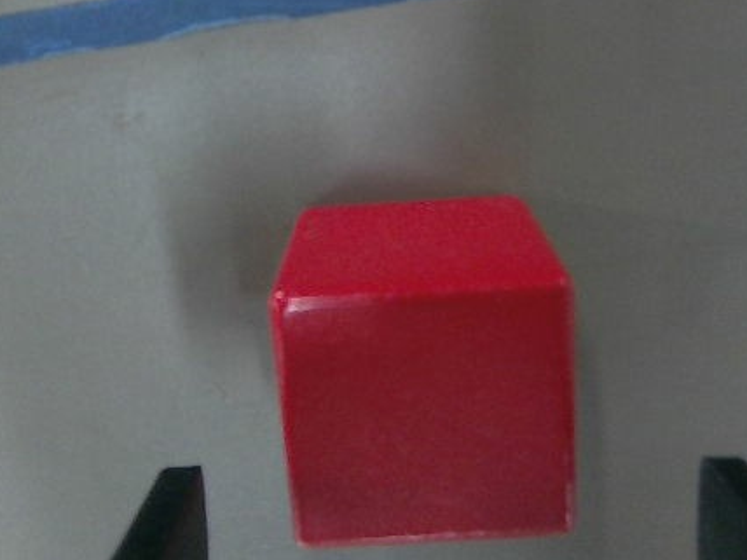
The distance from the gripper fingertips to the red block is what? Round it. About 5 centimetres.
